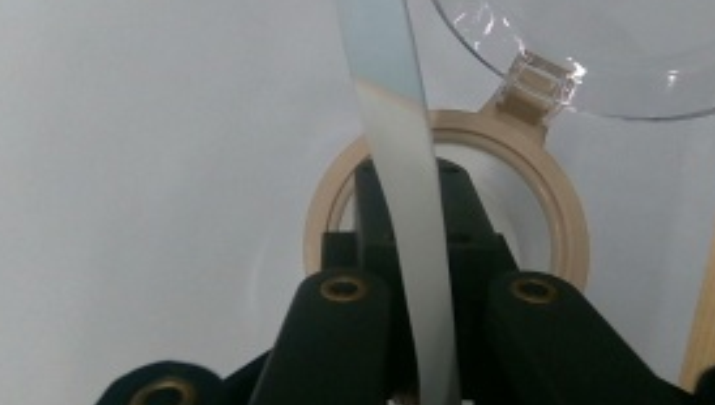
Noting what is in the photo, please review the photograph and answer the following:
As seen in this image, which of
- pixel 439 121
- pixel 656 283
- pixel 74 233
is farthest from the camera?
pixel 74 233

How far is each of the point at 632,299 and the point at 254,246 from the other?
0.549ft

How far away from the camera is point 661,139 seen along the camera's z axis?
0.824ft

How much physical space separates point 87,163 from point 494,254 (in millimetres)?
235

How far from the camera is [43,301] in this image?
25.9 centimetres

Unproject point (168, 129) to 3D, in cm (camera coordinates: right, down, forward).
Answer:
(-8.9, -3.4, 27.0)

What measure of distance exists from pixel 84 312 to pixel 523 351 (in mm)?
240

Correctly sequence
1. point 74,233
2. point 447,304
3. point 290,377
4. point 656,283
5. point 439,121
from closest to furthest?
point 290,377 → point 447,304 → point 439,121 → point 656,283 → point 74,233

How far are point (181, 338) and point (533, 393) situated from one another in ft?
0.709

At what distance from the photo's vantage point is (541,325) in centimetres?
7.1

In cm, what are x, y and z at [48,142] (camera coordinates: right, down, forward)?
(-14.8, -2.9, 27.3)

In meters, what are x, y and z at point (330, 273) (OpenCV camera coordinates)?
(-0.004, 0.011, 0.085)

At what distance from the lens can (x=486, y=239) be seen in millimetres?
94

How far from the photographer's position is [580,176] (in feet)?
0.823

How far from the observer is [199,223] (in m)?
0.260

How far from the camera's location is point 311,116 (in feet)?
0.872

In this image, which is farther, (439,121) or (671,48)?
(671,48)

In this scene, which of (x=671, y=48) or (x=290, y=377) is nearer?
(x=290, y=377)

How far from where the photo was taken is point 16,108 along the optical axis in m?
0.278

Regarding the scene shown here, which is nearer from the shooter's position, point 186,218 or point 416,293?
point 416,293

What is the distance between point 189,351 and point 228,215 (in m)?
0.063

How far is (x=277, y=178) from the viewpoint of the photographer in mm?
262

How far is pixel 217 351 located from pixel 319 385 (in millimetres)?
202
